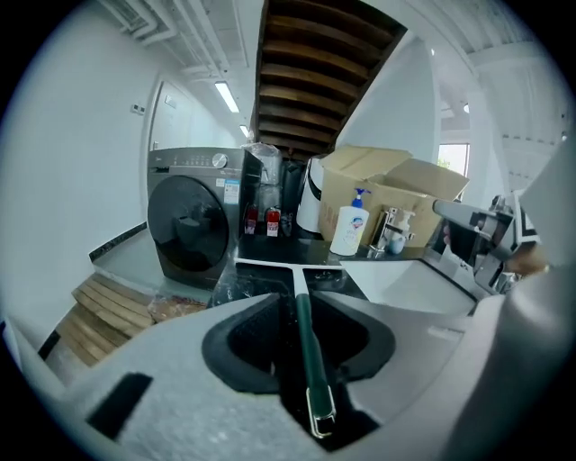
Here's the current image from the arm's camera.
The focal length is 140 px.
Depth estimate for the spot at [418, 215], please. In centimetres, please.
46.8 centimetres
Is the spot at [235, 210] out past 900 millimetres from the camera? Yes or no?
No
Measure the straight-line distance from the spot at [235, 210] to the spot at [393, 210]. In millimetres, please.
648 millimetres
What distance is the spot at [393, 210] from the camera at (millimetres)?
413 millimetres
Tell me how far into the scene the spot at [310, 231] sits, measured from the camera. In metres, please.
1.454 metres
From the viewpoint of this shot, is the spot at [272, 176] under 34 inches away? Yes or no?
No
